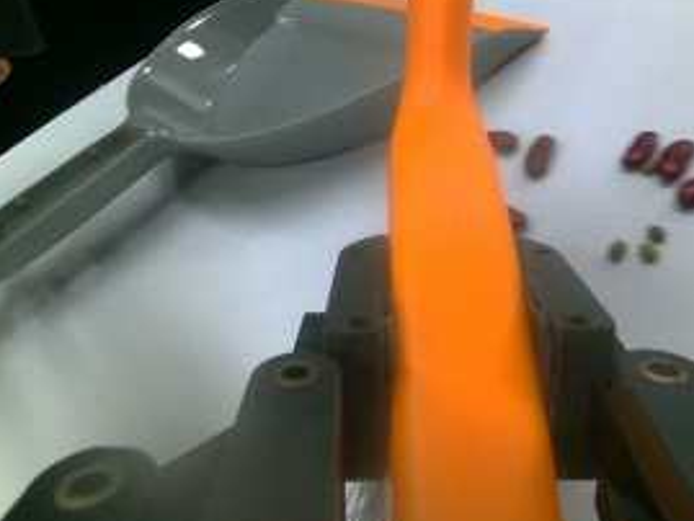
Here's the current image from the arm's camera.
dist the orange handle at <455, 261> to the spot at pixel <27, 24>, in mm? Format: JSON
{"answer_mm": 122}

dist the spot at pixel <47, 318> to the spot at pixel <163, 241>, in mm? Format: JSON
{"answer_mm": 56}

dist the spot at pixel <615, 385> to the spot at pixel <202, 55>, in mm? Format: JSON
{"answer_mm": 297}

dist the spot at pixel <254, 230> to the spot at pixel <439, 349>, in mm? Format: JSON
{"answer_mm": 154}

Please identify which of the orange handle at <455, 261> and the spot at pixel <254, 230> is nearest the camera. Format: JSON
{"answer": "orange handle at <455, 261>"}

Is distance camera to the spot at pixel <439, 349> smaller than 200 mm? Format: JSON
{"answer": true}

